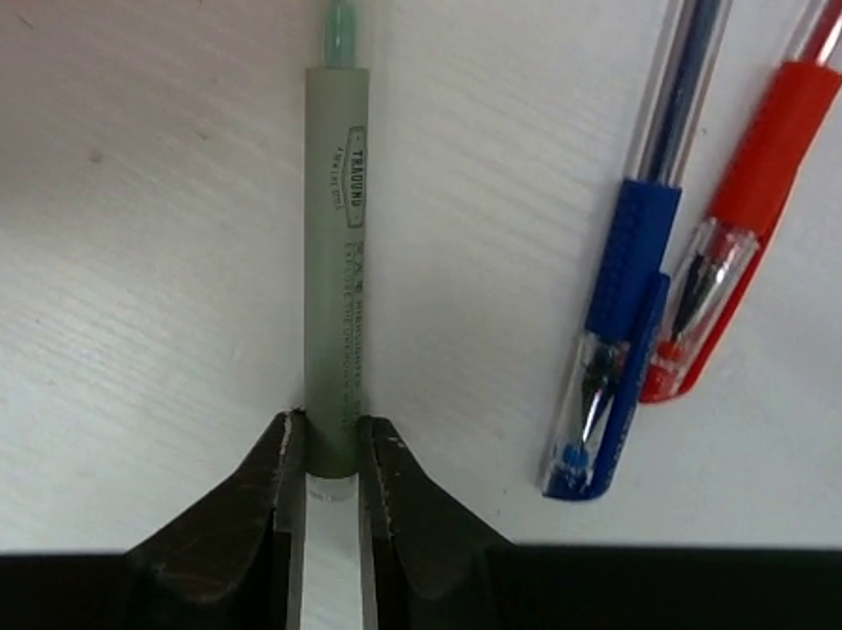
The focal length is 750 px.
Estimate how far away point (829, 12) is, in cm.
12.7
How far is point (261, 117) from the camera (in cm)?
13.3
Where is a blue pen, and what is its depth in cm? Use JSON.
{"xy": [616, 342], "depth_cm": 13.8}
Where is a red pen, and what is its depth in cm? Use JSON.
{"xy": [729, 242], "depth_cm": 13.4}
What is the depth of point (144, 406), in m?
0.149
